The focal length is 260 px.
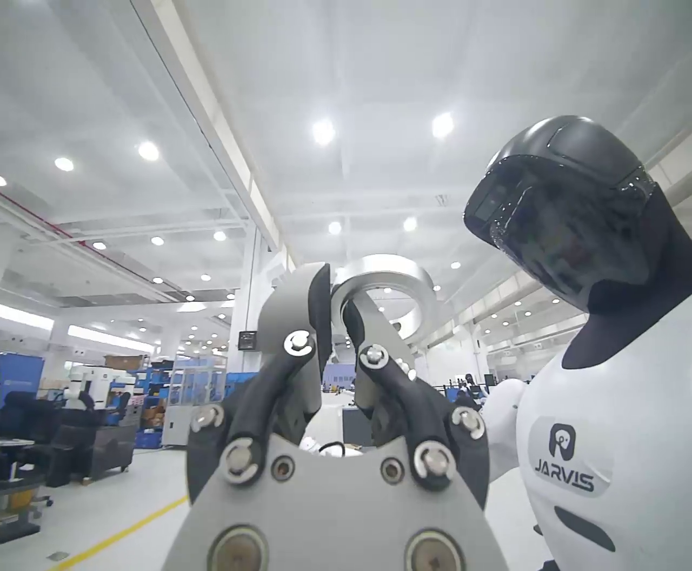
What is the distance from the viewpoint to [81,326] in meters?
6.943

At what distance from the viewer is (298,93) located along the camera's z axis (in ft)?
12.829

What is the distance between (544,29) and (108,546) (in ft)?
24.334

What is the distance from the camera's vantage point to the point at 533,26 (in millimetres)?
3071

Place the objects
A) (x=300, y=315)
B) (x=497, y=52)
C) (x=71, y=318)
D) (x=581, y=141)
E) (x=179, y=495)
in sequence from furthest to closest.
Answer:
(x=71, y=318)
(x=497, y=52)
(x=179, y=495)
(x=581, y=141)
(x=300, y=315)

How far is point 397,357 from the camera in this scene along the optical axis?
0.090 meters

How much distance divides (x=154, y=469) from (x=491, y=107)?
800.2 centimetres

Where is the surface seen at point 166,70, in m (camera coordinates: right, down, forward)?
(-2.323, -2.976, 3.267)

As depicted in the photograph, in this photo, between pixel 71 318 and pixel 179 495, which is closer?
pixel 179 495

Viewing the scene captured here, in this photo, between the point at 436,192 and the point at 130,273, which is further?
the point at 130,273

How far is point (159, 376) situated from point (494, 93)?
8859mm

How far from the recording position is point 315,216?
6074 millimetres

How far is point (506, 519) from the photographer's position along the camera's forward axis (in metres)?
2.084

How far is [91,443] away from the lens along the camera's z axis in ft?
10.525

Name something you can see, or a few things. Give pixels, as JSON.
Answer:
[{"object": "large metal ring", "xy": [413, 281]}]

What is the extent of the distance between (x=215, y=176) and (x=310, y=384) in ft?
18.541

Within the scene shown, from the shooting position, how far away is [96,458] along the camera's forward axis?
126.67 inches

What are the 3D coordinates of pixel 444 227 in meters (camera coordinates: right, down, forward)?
(2.614, -1.518, 6.285)
